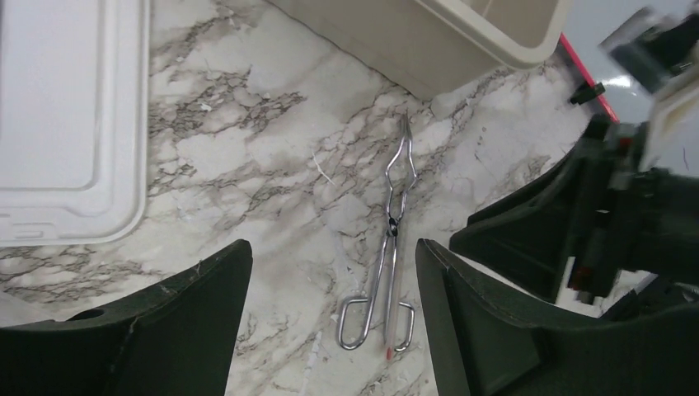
In this image, the depth of the spot at 268,188 is roughly 32.5 cm.
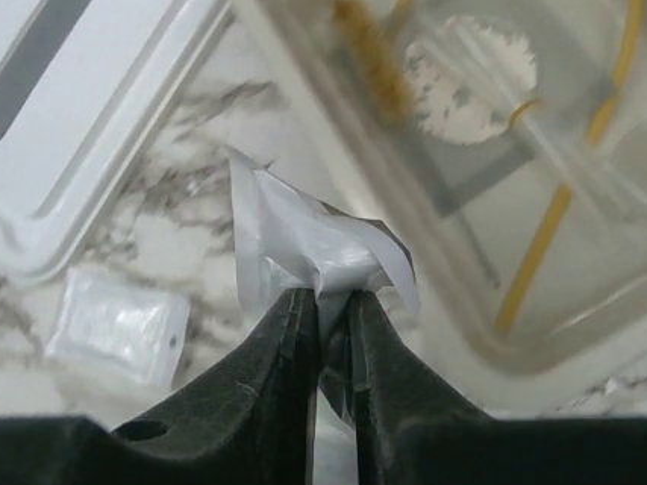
In this image, the depth of the spot at 299,155 is roughly 41.9 cm.
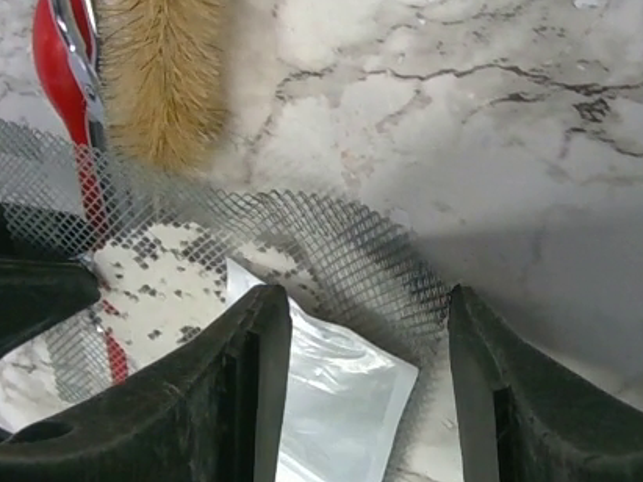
In this image, the depth of the spot at 125,174 is roughly 19.6 cm.
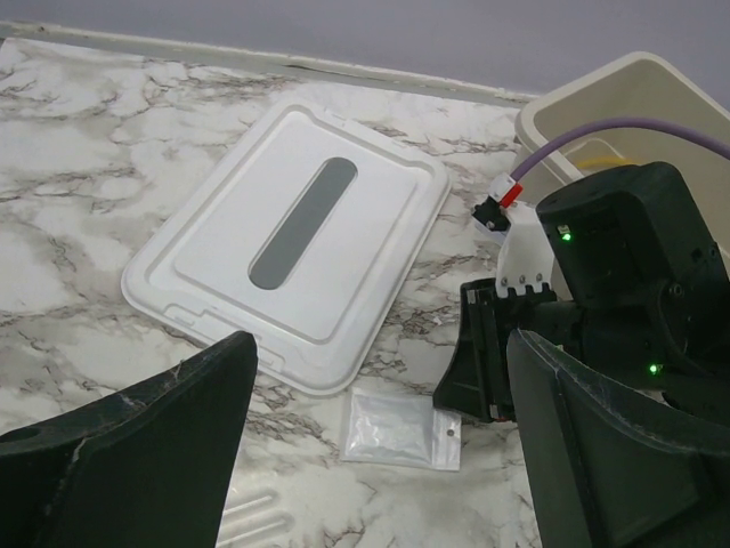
In this image, the depth of the spot at 69,85 is roughly 54.4 cm.
